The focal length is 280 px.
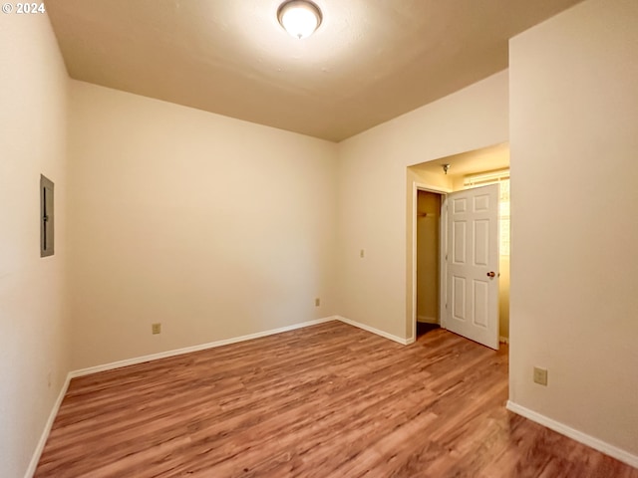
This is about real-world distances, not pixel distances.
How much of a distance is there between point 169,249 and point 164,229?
23cm

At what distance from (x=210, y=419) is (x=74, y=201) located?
2.36 m

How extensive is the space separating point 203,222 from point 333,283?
86.6 inches

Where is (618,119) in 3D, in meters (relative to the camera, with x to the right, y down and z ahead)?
(1.80, -0.72, 1.67)

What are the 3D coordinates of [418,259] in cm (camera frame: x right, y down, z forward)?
(157, 32, 441)

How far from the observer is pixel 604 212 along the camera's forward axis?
5.63ft

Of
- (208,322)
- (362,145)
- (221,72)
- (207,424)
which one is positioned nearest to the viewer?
(207,424)

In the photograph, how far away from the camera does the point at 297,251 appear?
4098mm

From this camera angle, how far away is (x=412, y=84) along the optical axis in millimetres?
2734

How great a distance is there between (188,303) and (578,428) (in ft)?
11.6

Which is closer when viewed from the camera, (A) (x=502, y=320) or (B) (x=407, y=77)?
(B) (x=407, y=77)

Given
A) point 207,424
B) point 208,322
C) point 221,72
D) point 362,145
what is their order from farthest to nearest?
1. point 362,145
2. point 208,322
3. point 221,72
4. point 207,424

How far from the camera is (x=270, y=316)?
12.6ft

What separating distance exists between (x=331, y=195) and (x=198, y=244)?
2141 mm

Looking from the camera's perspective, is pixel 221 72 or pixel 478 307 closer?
pixel 221 72

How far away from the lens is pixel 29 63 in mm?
1586

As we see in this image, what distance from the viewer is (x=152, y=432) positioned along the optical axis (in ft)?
6.31

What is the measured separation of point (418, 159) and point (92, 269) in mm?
3656

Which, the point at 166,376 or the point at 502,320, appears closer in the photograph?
the point at 166,376

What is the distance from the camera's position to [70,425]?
197 centimetres

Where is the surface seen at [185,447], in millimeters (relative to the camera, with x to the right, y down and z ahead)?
(-850, 1334, 1780)

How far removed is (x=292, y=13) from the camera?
1.78 metres

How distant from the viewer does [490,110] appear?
2.61m
